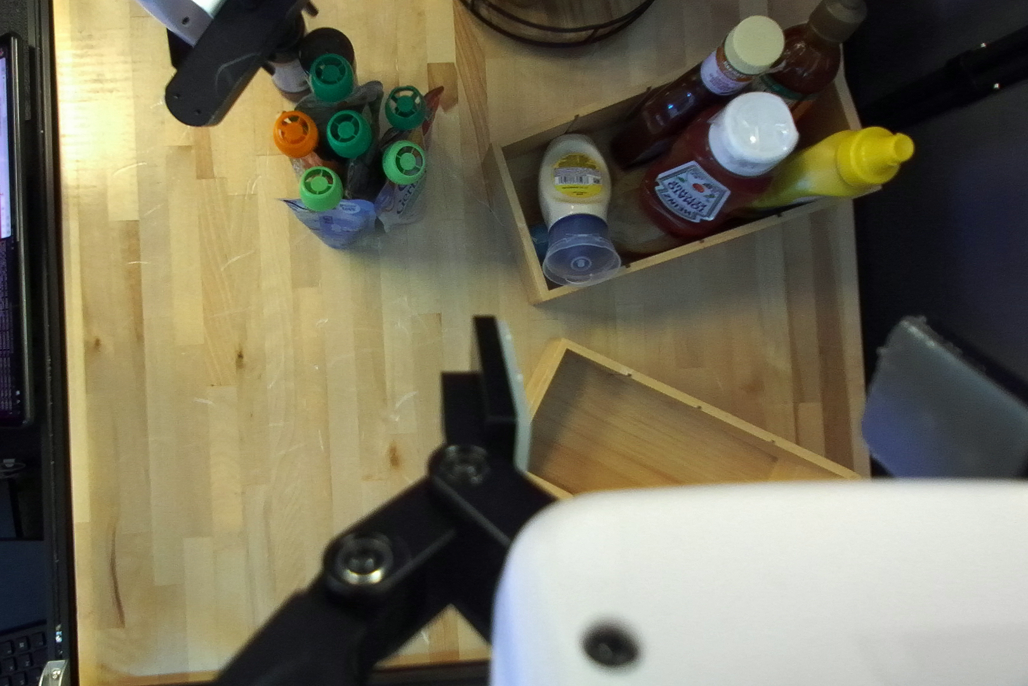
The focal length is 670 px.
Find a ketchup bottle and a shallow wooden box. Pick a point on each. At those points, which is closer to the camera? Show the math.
Ketchup bottle: at (709, 177), depth: about 49.5 cm
Shallow wooden box: at (514, 155), depth: about 61.3 cm
Compare the depths: 49.5 < 61.3
Closer to the camera: ketchup bottle
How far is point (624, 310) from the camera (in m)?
0.64
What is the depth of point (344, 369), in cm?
63.4
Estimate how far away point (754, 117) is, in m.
0.45
